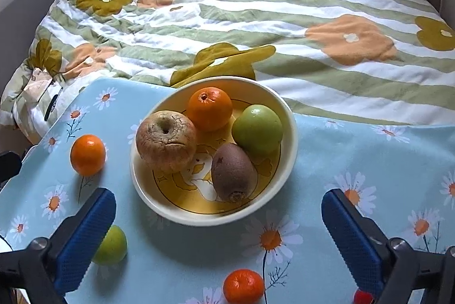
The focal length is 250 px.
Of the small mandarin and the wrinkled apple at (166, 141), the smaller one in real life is the small mandarin.
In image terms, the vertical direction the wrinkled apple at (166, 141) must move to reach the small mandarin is down.
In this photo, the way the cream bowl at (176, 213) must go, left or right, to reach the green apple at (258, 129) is right.
